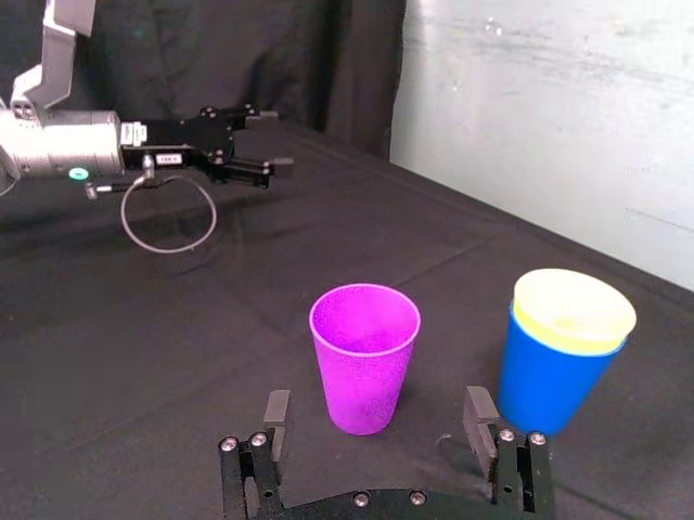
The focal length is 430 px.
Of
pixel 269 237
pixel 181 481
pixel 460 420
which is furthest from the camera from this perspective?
pixel 269 237

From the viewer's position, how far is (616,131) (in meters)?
0.645

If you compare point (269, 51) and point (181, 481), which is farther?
point (269, 51)

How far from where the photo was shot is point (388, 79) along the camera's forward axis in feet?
2.710

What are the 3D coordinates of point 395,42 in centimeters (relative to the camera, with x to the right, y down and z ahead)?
(8.3, -42.3, 80.0)

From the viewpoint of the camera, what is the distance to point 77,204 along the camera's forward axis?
551mm

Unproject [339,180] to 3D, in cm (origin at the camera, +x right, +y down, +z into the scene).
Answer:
(-1.6, -12.7, 62.8)

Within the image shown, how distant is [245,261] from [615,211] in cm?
59.1

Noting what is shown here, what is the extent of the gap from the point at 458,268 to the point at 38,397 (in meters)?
0.370

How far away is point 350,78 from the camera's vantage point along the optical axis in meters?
0.855

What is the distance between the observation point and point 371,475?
0.829 ft

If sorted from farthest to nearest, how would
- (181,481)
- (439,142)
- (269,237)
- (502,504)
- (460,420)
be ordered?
(439,142)
(269,237)
(460,420)
(181,481)
(502,504)

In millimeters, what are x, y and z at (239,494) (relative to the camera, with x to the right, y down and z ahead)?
(-37, 75, 139)

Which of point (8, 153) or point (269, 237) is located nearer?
point (8, 153)

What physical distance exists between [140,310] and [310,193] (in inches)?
11.28

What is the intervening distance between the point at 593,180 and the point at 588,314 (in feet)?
1.822

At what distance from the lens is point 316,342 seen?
0.782 ft

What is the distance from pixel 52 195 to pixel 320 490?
55.5 centimetres

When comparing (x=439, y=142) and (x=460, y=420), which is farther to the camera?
(x=439, y=142)

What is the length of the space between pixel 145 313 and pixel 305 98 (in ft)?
2.052

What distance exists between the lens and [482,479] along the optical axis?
0.821ft

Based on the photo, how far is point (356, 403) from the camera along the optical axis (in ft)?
0.823

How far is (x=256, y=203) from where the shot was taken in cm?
56.0
